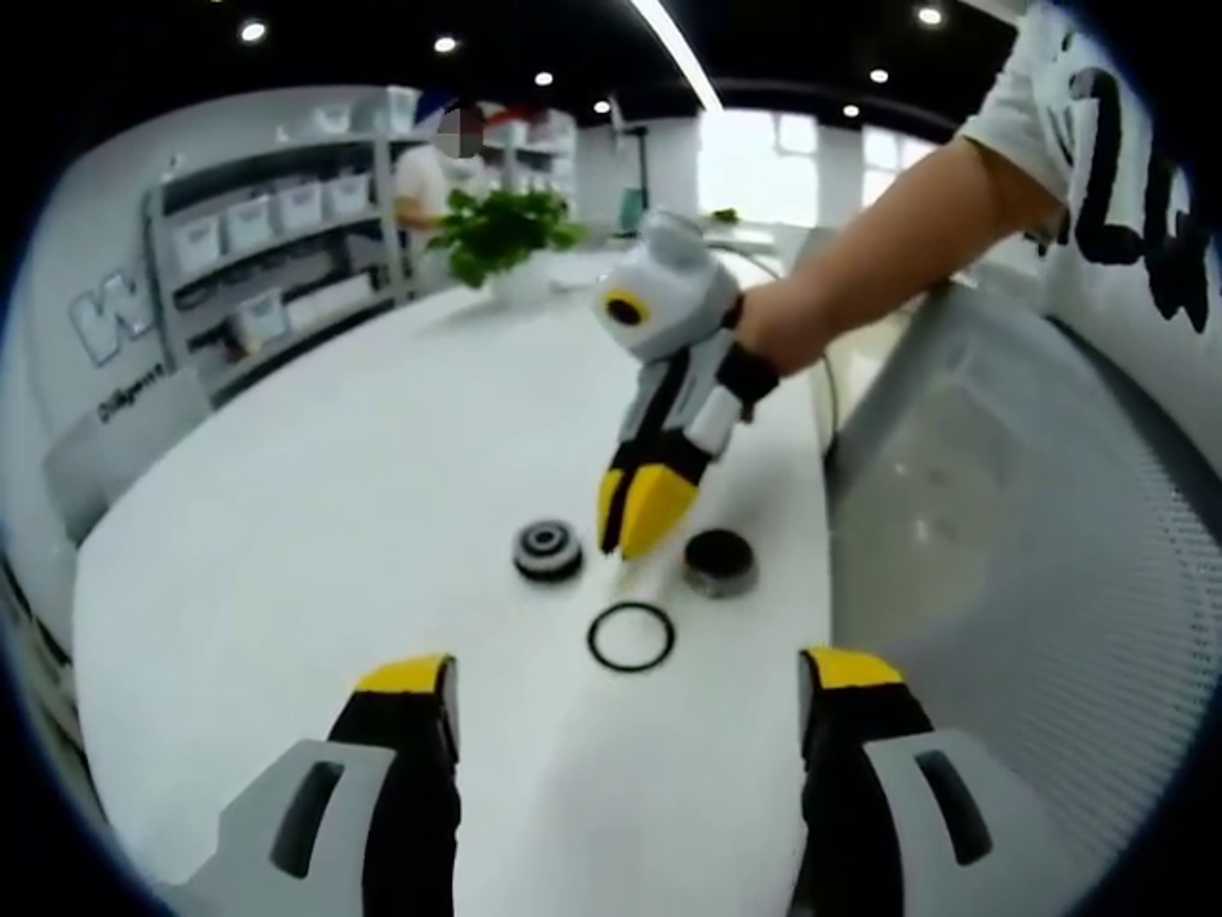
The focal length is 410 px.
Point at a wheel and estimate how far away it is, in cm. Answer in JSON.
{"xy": [548, 553], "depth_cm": 23.3}
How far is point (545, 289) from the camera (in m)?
0.882
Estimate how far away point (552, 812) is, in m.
0.127
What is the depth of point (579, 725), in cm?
16.4
